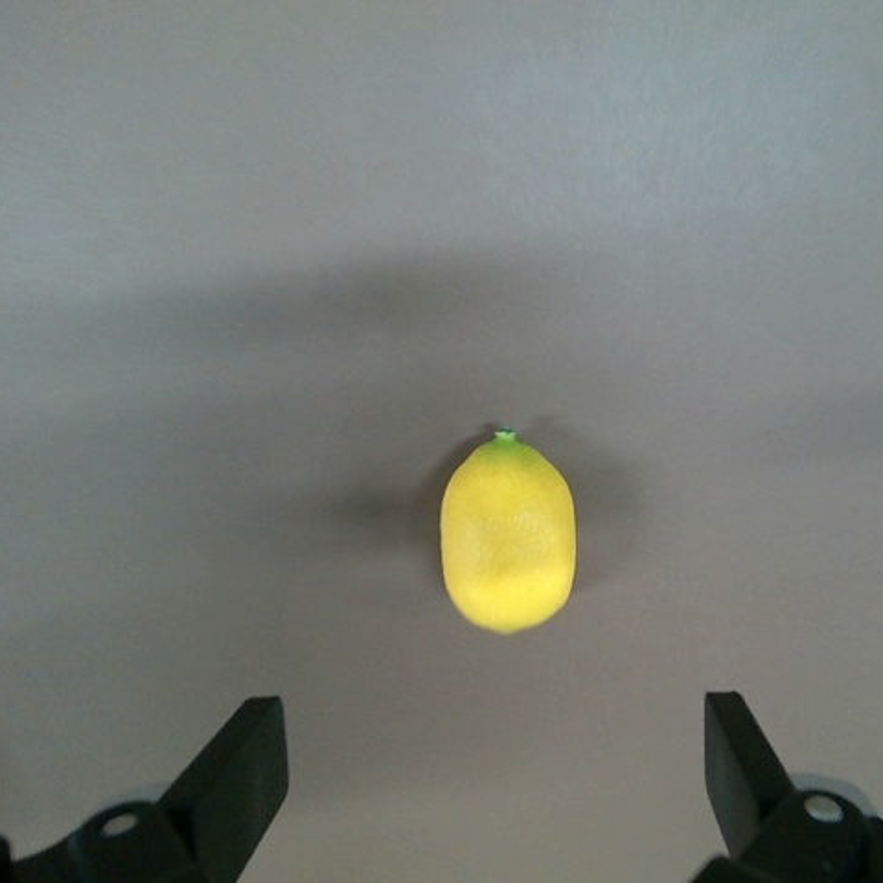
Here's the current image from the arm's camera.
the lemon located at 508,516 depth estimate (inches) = 11.4
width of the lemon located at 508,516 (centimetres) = 5.7
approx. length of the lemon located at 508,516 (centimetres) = 9.1
